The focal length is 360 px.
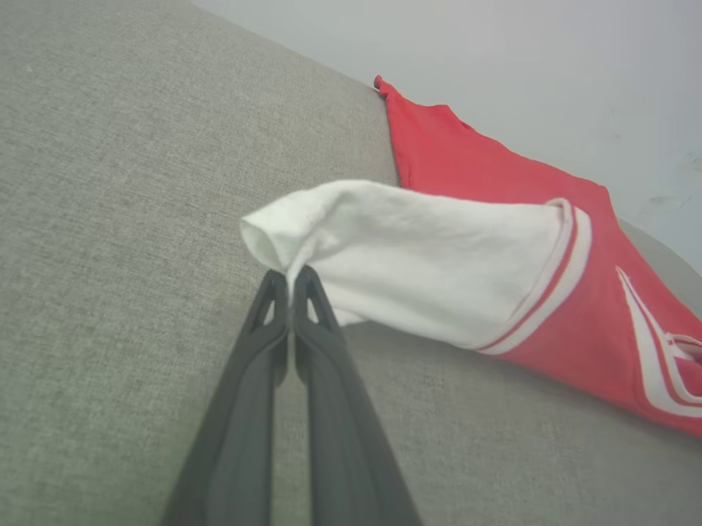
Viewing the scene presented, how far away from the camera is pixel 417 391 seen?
16.8 centimetres

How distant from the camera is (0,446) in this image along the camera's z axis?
8.9 centimetres

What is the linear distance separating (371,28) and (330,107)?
0.315 metres

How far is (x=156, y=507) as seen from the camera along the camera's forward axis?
10.3cm

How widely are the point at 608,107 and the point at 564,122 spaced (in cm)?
6.9

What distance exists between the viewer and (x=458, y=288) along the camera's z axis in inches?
5.05

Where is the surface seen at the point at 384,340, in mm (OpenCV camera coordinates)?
(15, 37, 173)

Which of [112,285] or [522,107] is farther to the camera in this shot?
[522,107]

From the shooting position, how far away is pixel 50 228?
124mm

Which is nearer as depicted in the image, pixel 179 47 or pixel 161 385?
pixel 161 385

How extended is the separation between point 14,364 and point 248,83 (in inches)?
9.16

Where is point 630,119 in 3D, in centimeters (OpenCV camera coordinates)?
(47.4, -24.5, 64.1)

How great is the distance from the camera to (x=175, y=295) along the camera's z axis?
0.135 m

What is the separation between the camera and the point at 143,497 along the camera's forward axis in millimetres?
102

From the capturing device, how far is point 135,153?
0.532 ft

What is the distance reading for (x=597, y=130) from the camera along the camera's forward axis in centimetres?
65.5

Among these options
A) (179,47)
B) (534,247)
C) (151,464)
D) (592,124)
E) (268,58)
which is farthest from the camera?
(592,124)

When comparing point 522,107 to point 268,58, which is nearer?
point 268,58

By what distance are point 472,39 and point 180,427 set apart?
24.38 inches

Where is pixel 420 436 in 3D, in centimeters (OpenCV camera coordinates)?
(2.9, 7.4, 15.8)

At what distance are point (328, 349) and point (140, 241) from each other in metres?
0.109

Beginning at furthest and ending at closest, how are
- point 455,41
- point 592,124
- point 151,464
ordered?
point 592,124 → point 455,41 → point 151,464

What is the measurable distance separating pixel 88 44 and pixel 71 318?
0.194 meters
